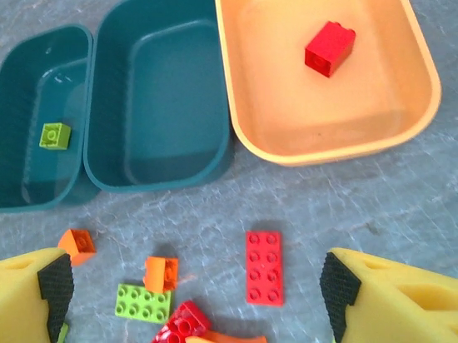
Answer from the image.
Query: If the camera swivels sideways, in which direction, right or left, is the orange tray @ x=358, y=110 lost before it is ever centred?
A) left B) right
Result: A
Query: After flipping this image so top swaps with bottom, is the orange tray @ x=358, y=110 on the left or right?
A) left B) right
Result: B
Query: Looking from the camera, where would a wedge on the red oblong brick @ x=264, y=267 stop it from drifting sideways into the orange brick @ x=161, y=272, right or left?
A) right B) left
Result: B
Query: Along the image's horizontal, which way should someone push the red oblong brick @ x=264, y=267 to move it toward the orange brick @ x=161, y=272, left or right?
A) left B) right
Result: A
